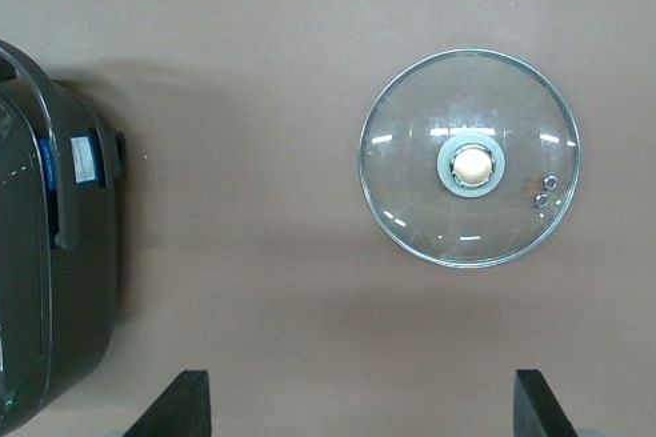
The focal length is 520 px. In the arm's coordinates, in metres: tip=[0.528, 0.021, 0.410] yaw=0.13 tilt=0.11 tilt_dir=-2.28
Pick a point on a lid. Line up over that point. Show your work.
Lid: at (470, 141)
Where the gripper would land: (417, 183)
Gap right in the image: about 0.057 m
Gap up in the image: about 0.047 m
Image right, in the arm's axes = (cos(yaw), sin(yaw)) = (cos(0.13), sin(0.13)) = (0.992, 0.130)
Image up, in the arm's axes = (-sin(yaw), cos(yaw)) = (-0.130, 0.992)
Move = gap right * image right + gap up * image up = 0.057 * (0.992, 0.130) + 0.047 * (-0.130, 0.992) = (0.050, 0.054) m
New position = tip + move = (0.528, 0.021) + (0.050, 0.054) = (0.578, 0.075) m
Length of the move = sqrt(0.050^2 + 0.054^2) = 0.074 m
Lined up already (within 0.02 m)? 0.074 >= 0.02, so no
